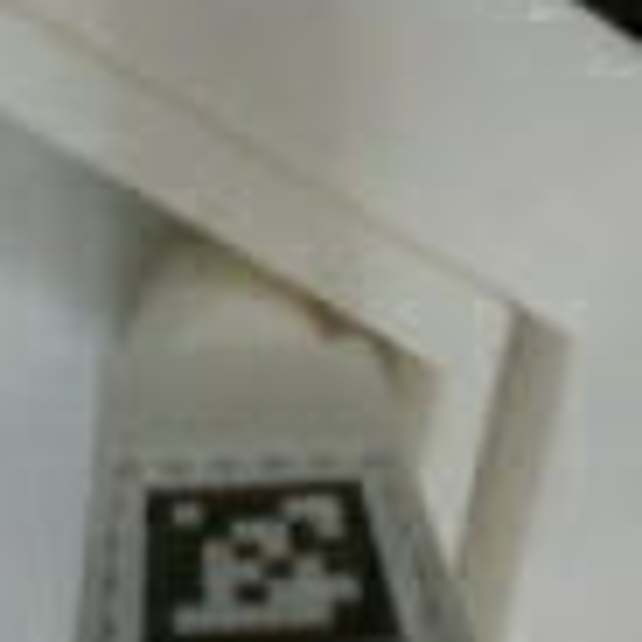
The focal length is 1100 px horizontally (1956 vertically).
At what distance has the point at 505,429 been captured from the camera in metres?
0.140

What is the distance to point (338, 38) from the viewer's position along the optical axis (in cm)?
12.5

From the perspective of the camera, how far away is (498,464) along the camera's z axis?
14.0 cm

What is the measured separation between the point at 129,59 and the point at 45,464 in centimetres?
4.4

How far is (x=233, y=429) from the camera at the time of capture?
0.101 metres

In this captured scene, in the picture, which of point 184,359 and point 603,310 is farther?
point 603,310

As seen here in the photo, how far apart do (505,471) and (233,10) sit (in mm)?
47

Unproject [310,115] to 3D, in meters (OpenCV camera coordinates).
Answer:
(-0.001, -0.013, 0.126)

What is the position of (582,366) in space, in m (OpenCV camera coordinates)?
(0.031, 0.003, 0.135)

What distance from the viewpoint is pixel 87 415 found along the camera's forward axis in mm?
151

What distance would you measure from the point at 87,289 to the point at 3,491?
0.066 feet

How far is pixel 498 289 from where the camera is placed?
13.2cm

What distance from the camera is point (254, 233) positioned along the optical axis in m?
0.126

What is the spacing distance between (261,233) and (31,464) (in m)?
0.045

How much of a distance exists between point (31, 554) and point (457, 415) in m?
0.061

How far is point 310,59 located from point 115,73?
2.2cm

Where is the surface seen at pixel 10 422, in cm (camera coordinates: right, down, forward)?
(-4.3, 0.8, 14.9)

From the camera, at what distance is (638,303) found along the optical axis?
13.6 centimetres

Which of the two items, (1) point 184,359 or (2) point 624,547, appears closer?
(1) point 184,359

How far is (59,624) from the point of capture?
15.4cm
